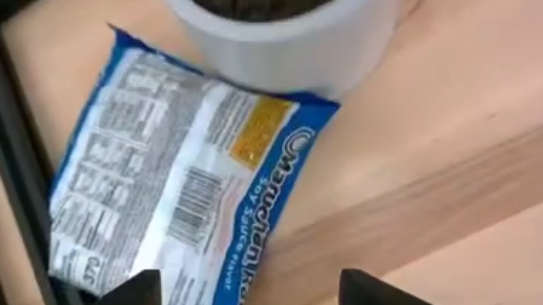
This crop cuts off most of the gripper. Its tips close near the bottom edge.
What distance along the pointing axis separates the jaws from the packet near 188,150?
Around 114 millimeters
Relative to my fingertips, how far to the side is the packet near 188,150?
19 millimeters to the left
